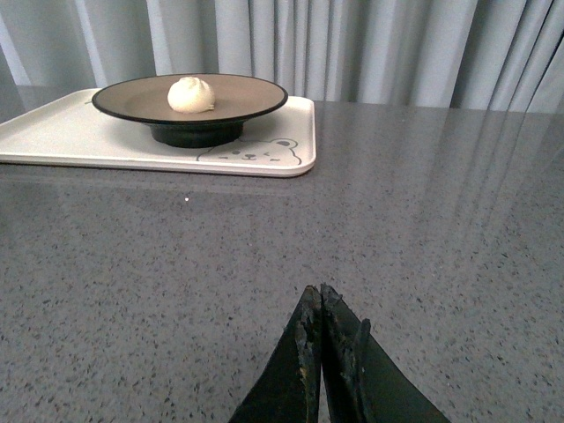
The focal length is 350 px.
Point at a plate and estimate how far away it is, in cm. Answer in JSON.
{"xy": [243, 97], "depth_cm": 46.9}
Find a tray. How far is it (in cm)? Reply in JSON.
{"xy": [65, 132], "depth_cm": 43.5}
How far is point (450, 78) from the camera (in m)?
0.57
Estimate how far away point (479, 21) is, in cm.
53.1
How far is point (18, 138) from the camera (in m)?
0.41
